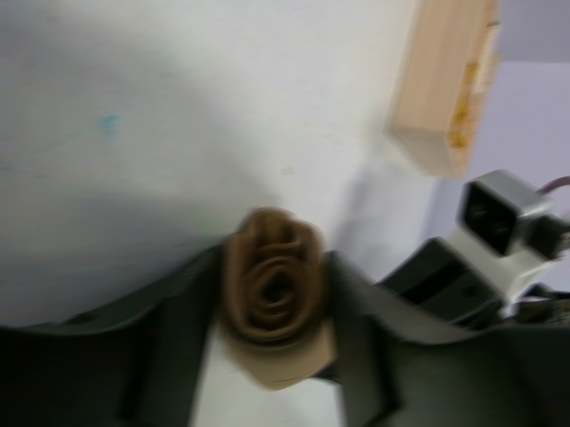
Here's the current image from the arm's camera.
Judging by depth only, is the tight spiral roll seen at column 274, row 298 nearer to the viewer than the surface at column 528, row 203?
Yes.
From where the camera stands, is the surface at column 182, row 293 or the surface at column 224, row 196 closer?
surface at column 182, row 293
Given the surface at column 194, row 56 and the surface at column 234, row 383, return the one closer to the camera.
surface at column 194, row 56
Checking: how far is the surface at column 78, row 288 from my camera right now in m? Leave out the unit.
0.10
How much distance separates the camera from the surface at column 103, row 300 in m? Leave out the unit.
0.11
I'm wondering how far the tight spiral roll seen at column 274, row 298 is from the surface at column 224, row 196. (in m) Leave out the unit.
0.05
